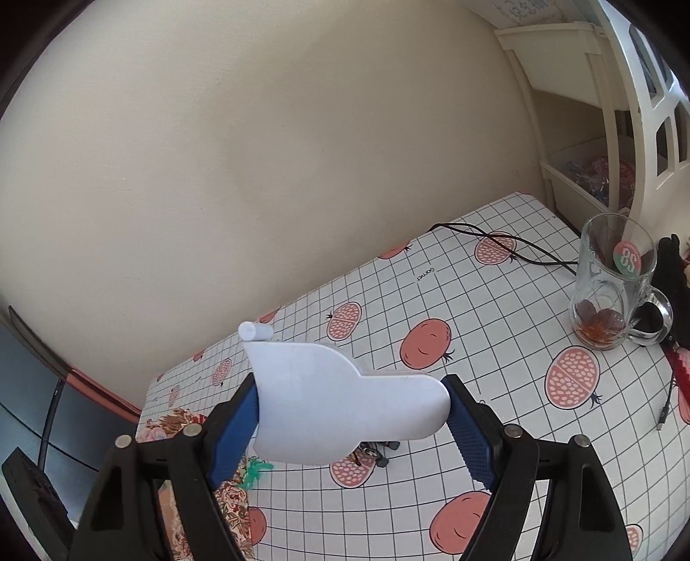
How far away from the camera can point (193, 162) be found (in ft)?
1.208

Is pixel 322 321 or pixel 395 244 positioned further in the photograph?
pixel 395 244

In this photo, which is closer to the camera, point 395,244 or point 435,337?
point 435,337

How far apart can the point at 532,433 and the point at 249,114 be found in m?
0.565

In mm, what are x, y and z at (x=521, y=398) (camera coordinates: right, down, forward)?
(172, 94, 213)

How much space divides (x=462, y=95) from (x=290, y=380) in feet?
1.578

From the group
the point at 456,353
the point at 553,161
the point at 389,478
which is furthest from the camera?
the point at 553,161

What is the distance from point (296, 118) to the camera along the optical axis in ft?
1.128

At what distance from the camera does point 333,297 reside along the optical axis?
470 millimetres

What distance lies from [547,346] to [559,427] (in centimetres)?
8.9

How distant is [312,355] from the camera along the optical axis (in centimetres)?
10.3

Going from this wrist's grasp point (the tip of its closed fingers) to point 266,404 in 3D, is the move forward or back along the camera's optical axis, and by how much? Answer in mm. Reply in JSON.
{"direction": "back", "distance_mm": 28}

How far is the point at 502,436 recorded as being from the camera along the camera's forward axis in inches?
2.66

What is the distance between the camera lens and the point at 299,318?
48.9 cm

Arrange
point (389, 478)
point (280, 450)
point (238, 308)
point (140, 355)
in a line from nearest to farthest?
point (280, 450), point (389, 478), point (238, 308), point (140, 355)

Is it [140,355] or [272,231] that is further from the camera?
[140,355]

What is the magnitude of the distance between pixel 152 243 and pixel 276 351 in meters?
0.583

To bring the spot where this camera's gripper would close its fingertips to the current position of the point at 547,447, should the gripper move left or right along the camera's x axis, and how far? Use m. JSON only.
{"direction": "right", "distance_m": 0.064}

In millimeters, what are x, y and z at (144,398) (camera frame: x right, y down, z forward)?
(-1154, 527, 1090)

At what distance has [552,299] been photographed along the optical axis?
0.248 meters

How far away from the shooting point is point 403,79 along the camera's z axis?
29.9 centimetres

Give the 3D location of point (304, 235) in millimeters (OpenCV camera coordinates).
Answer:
(-88, -135, 503)

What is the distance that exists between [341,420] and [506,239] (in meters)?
0.361

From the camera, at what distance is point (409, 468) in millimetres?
234

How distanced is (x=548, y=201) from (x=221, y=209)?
2.223 ft

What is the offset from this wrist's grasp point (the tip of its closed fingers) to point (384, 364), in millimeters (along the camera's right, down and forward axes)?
(43, 40, 204)

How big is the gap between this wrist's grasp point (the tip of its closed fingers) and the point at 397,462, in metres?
0.182
